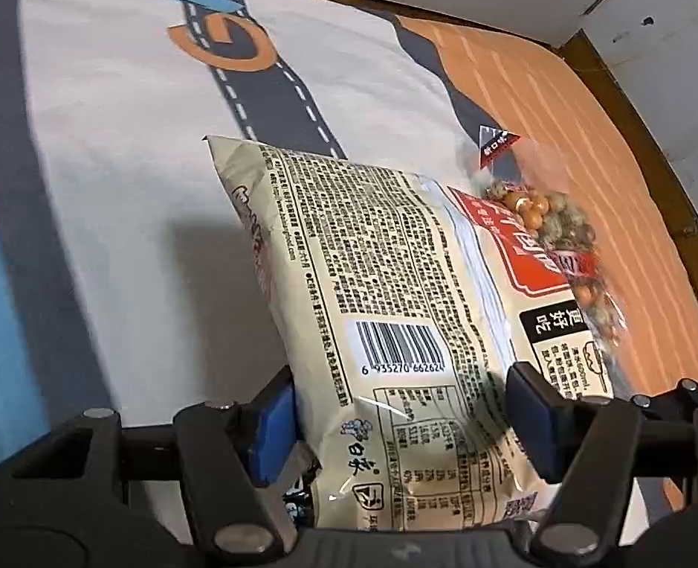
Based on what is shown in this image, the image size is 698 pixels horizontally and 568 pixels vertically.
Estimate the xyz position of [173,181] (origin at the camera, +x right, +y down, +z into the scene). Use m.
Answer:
(-0.096, -0.055, 0.290)

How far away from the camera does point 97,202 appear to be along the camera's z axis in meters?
0.266

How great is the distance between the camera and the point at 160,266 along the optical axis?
0.266m

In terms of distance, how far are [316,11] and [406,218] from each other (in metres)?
0.335

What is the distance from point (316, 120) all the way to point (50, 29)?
194 mm

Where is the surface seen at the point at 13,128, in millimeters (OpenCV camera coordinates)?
(-187, -81, 258)

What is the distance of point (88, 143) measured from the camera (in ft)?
0.907

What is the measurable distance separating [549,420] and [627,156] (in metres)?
0.567

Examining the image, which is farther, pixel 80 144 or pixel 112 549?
pixel 80 144

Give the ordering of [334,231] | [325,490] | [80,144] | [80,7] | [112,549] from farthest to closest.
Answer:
[80,7] > [80,144] > [334,231] > [325,490] > [112,549]

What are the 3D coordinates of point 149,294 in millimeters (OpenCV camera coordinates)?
(-97, 6, 258)

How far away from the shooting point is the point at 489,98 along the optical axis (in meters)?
0.459

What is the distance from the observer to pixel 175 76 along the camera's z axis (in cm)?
32.9

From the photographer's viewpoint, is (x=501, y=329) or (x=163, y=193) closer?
(x=501, y=329)

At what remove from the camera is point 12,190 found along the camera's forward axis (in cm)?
24.4

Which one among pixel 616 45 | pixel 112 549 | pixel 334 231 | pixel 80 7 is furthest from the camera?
pixel 616 45

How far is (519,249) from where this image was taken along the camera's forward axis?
0.184 meters

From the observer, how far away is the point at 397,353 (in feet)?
0.470

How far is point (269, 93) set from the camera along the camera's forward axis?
0.356 metres

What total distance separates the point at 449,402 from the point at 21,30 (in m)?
0.337

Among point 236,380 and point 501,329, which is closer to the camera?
point 501,329

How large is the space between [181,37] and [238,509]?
35.9 cm

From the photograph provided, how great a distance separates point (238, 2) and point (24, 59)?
0.188 metres
